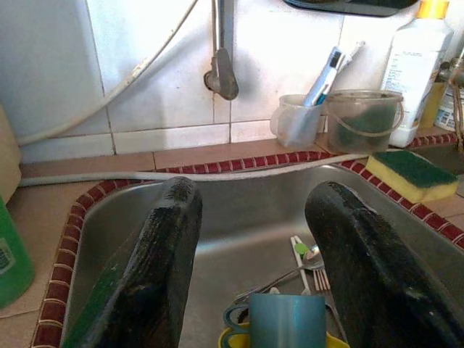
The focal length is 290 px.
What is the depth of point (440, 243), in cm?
33.3
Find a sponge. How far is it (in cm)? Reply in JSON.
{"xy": [409, 174], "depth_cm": 38.3}
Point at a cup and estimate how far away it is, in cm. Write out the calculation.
Pixel: (284, 320)
Endpoints: (224, 320), (325, 320)
Size in the image = 325 - 224 = 101 px
Actual size ≈ 10.7 cm
Distance from the camera = focal length * actual size / size in the image = 290 * 10.7 / 101 = 30.7 cm
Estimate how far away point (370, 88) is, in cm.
54.5
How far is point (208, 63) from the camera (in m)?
0.43
